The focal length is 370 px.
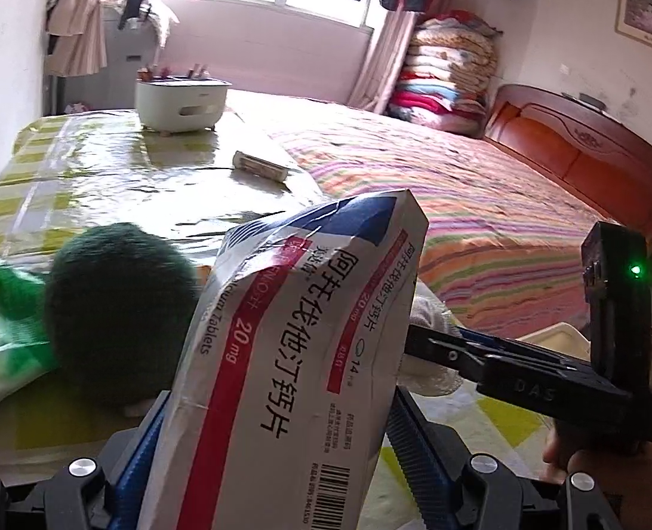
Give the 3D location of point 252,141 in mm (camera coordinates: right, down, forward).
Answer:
(-160, -281, 785)

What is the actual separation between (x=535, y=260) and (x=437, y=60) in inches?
96.09

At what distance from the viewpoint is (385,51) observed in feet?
8.883

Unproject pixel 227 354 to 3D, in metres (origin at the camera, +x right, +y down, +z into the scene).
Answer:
(-0.023, 0.021, 0.082)

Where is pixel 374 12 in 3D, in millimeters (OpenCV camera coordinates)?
(490, -2214, 2645)

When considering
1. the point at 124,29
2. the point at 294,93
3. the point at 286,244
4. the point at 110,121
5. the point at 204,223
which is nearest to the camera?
the point at 286,244

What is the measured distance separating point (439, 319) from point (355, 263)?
0.489ft

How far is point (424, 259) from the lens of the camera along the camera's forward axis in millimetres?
517

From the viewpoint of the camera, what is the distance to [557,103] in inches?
79.64

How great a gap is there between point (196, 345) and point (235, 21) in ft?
9.498

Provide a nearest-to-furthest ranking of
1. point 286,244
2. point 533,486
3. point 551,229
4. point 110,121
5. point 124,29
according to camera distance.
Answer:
point 533,486, point 286,244, point 110,121, point 551,229, point 124,29

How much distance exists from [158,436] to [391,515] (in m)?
0.169

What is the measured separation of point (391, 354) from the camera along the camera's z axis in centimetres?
10.5

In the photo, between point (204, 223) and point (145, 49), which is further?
point (145, 49)

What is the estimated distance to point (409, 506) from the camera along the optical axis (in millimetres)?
188

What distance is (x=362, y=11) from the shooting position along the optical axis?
262.3cm

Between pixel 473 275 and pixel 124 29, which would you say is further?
pixel 124 29

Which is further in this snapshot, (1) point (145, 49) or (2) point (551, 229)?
(1) point (145, 49)

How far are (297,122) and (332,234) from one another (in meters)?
1.055

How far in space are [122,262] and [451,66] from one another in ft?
9.558

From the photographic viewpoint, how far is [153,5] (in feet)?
4.735

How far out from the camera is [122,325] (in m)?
0.154

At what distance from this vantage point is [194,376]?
0.079 meters
